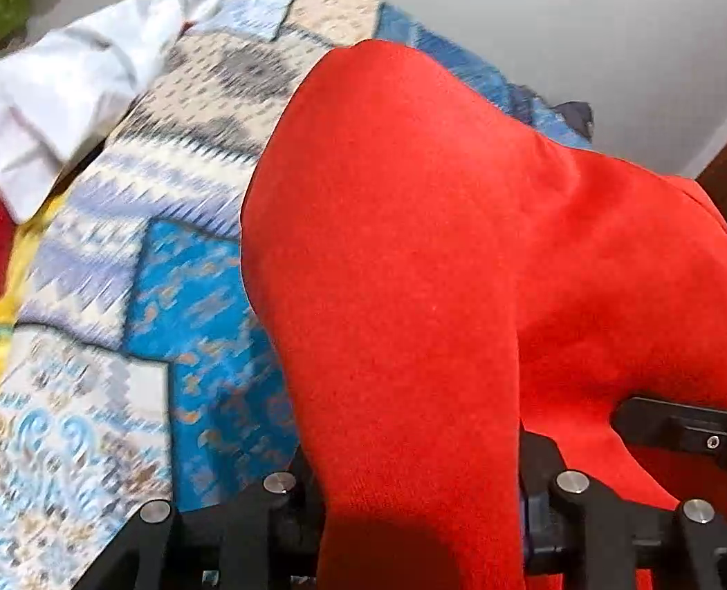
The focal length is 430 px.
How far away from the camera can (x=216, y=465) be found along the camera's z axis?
239 mm

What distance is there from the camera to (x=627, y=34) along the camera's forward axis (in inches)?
47.83

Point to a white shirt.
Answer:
(72, 92)

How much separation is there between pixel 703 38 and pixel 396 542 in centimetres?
216.6

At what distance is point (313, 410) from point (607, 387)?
11.4 cm

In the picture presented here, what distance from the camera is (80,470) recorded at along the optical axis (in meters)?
0.18

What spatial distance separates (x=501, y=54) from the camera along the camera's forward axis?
4.387 feet

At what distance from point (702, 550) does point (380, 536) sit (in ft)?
0.19

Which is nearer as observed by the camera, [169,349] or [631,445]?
[631,445]

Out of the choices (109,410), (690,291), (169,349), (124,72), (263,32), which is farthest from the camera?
(263,32)

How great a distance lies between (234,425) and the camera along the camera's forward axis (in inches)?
10.47

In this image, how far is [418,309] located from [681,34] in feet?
6.65

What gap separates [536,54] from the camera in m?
1.33

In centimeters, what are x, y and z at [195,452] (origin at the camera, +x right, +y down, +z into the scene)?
(-10.6, 9.5, 23.6)

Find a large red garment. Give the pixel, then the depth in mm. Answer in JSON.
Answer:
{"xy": [468, 278], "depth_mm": 86}

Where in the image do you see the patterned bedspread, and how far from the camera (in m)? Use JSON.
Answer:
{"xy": [176, 291], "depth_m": 0.296}

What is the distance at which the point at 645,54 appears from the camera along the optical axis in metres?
1.28

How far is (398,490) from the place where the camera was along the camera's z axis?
70 millimetres

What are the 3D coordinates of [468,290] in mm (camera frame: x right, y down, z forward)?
(21, -1, 85)

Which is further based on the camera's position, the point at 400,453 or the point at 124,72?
the point at 124,72
